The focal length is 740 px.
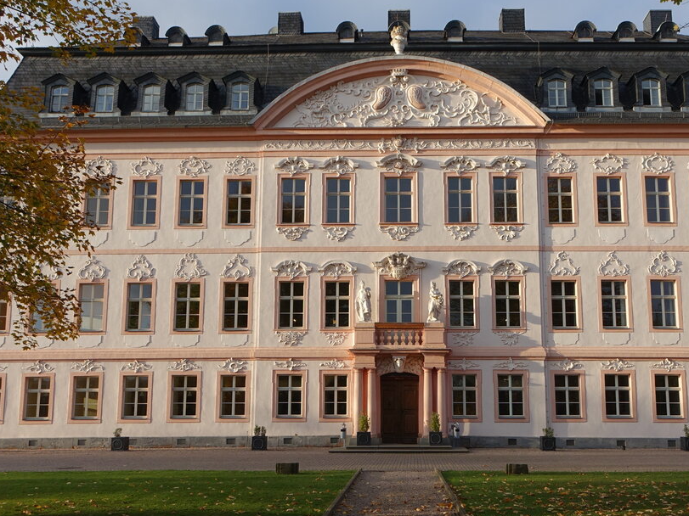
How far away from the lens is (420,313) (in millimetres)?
28206

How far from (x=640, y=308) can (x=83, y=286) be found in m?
21.7

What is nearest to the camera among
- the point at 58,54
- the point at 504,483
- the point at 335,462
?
the point at 58,54

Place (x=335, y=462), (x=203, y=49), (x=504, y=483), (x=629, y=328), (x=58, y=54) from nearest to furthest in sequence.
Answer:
(x=58, y=54)
(x=504, y=483)
(x=335, y=462)
(x=629, y=328)
(x=203, y=49)

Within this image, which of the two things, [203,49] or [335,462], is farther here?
[203,49]

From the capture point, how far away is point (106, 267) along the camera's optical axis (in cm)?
2977

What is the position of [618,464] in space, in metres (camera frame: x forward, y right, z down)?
(20.49, 7.76, 5.87)

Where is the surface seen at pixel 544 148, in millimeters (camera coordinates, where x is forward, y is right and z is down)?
(29194, 7953, -4326)

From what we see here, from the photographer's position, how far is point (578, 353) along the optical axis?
27638mm

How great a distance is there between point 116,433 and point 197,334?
183 inches

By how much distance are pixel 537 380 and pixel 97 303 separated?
17228 mm

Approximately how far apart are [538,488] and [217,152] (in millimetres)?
20355

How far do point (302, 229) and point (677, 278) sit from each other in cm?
1465

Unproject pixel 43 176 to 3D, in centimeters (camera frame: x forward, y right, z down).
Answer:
(1078, -421, -114)

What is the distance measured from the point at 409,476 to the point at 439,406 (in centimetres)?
984

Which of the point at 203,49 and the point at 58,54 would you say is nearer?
the point at 58,54

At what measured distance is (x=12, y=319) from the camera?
96.8ft

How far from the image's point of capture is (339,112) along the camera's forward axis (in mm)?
29818

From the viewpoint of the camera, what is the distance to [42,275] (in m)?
11.4

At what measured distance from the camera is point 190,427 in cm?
2834

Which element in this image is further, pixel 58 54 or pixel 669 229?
pixel 669 229

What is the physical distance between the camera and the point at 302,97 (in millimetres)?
29868

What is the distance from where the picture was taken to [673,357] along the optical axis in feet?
89.6
